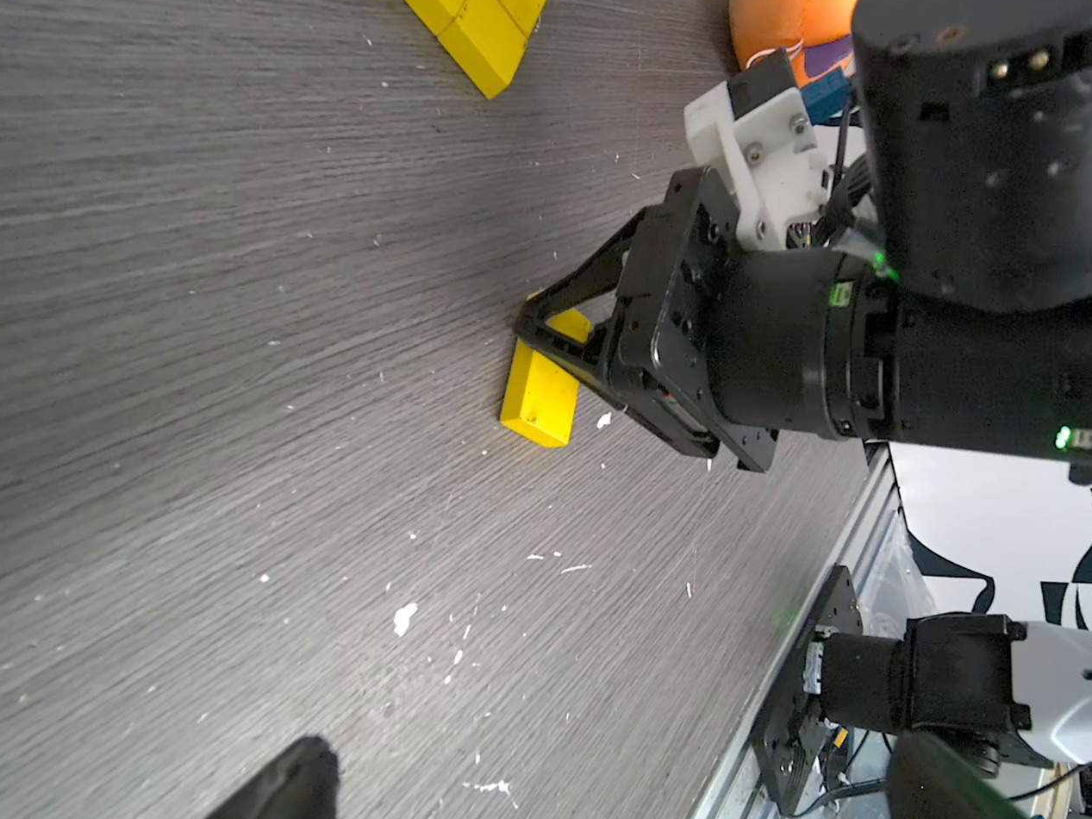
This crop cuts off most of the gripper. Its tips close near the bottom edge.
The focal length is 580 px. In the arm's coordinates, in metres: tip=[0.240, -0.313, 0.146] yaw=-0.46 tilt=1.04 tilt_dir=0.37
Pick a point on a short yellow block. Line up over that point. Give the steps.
Short yellow block: at (486, 42)
Spot straight below the gripper: (284, 686)
Gap right in the picture ≈ 0.043 m
Gap up in the picture ≈ 0.239 m
Picture right, in the arm's axes = (cos(yaw), sin(yaw)) = (cos(-0.46), sin(-0.46)) = (0.896, -0.444)
Picture up, in the arm's axes = (-sin(yaw), cos(yaw)) = (0.444, 0.896)
Move = gap right × picture right + gap up × picture up = 0.043 × (0.896, -0.444) + 0.239 × (0.444, 0.896) = (0.145, 0.195) m
Goal = tip + move = (0.240, -0.313) + (0.145, 0.195) = (0.385, -0.118) m
Distance to move = √(0.145² + 0.195²) = 0.243 m
Lined up already (within 0.02 m)? 0.243 ≥ 0.02, so no
